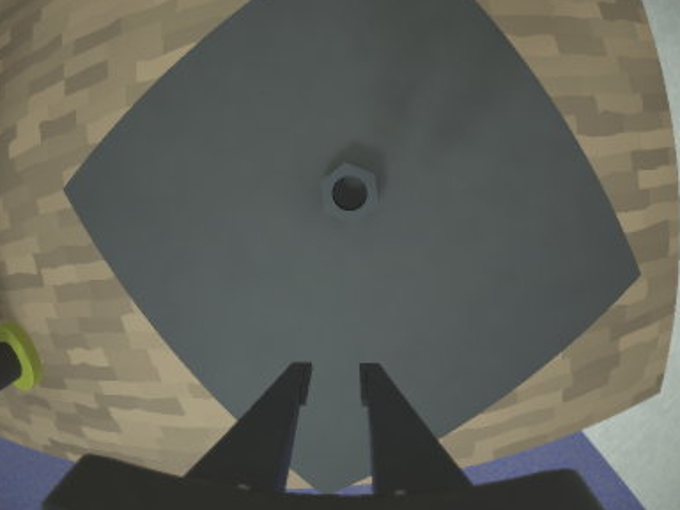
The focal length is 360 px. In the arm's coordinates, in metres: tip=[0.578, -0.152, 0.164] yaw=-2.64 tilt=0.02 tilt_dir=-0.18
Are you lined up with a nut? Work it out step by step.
Nut: pixel (349, 213)
Spot straight below the gripper: (343, 288)
Offset right in the picture ≈ 0.005 m
Offset up in the picture ≈ 0.062 m
Picture right, in the arm's axes = (cos(yaw), sin(yaw)) = (cos(-2.64), sin(-2.64)) = (-0.877, -0.481)
Picture up, in the arm's axes = (-sin(yaw), cos(yaw)) = (0.481, -0.877)
Move = offset right × picture right + offset up × picture up = 0.005 × (-0.877, -0.481) + 0.062 × (0.481, -0.877) = (0.025, -0.057) m
Goal = tip + move = (0.578, -0.152) + (0.025, -0.057) = (0.603, -0.209) m
Length of the move = √(0.025² + (-0.057)²) = 0.062 m
Lined up (within 0.02 m)? 0.062 ≥ 0.02, so no
